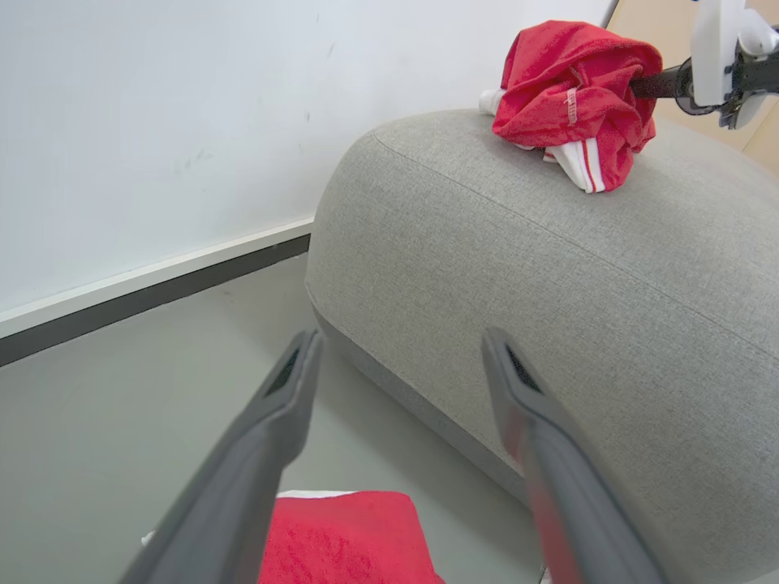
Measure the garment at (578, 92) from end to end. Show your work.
Actual size ≈ 16.7 cm
Edge pixels: (510, 49), (650, 138)
Size in pixels = √((650 − 510)² + (138 − 49)²) = 166 px
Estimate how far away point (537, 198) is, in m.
0.344
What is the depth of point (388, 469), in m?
0.487
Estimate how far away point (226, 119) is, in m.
0.510
